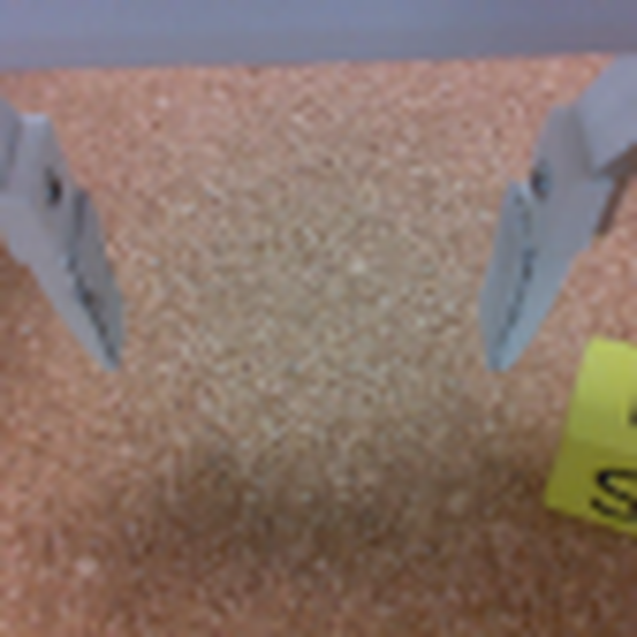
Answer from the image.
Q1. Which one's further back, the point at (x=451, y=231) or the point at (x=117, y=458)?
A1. point at (x=451, y=231)

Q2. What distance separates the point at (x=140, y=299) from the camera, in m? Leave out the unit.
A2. 0.283

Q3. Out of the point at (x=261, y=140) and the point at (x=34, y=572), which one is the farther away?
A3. point at (x=261, y=140)

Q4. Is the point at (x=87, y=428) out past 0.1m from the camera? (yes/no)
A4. Yes.

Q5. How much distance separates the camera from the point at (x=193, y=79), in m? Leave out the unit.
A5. 0.379

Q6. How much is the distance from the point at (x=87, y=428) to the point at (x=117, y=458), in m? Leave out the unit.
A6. 0.016

